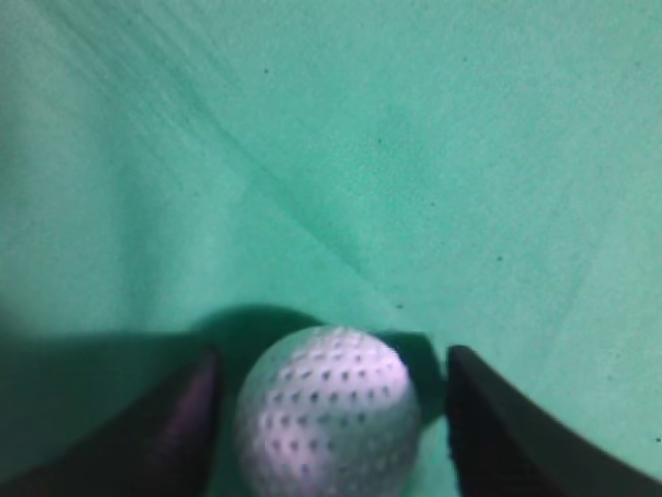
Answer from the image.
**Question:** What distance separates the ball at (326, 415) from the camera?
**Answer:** Somewhere near 4.0 inches.

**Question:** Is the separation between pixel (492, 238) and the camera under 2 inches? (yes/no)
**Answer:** No.

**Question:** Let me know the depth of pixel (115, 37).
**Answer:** Maybe 5.6 inches.

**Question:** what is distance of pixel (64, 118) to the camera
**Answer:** The depth is 5.6 inches.

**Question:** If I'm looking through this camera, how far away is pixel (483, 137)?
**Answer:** Looks like 5.5 inches.

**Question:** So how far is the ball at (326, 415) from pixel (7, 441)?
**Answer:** The distance is about 4.0 inches.

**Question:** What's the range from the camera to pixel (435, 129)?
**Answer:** 5.5 inches from the camera.

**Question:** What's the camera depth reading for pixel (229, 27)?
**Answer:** Roughly 5.6 inches.

